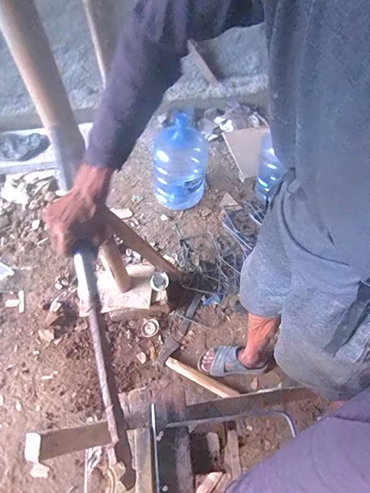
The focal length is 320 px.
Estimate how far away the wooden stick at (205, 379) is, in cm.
125.6
